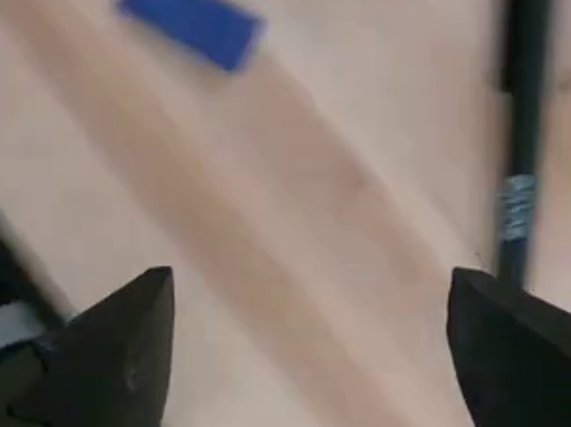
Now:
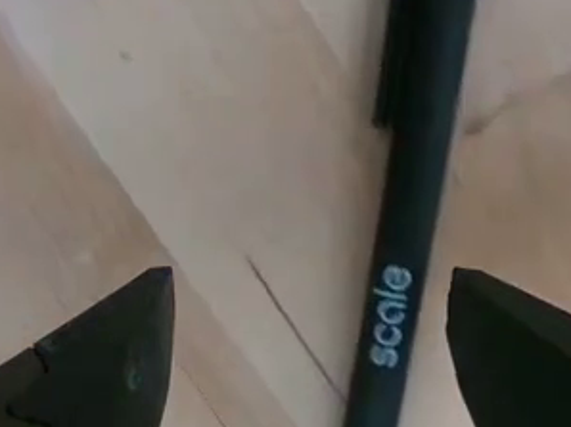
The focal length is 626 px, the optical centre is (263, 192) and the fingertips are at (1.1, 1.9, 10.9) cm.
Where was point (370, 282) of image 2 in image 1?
[500, 189]
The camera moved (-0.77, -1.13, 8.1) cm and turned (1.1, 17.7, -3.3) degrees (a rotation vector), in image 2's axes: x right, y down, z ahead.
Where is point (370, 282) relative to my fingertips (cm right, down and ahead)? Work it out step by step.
Same point in image 1: (500, 189)
Lens distortion: small
Corrected for the turn = (500, 189) rotated by (-1.1, -17.7, 3.3) degrees = (296, 208)
Disparity in x = 296 - 370 = -74 px
Pixels from centre = 296 - 263 = 33 px
Depth = (focal length * move right - pixels from centre * move ahead) / disparity = (626 * (-0.77) - 33 * 8.1) / (-74) = (-482.02 - 267.3) / (-74) = -749.32 / (-74) = 10.1 cm
Right of the camera = (x - centre x) * depth / focal length = (370 - 263) * 10.1 / 626 = 1.7 cm
Down from the camera = (y - centre y) * depth / focal length = (282 - 192) * 10.1 / 626 = 1.5 cm
Offset = (right, down, depth) - fingertips = (1.7, 1.5, 10.1) - (1.1, 1.9, 10.9) = (0.6, -0.4, -0.8) cm
Between the fingers? yes
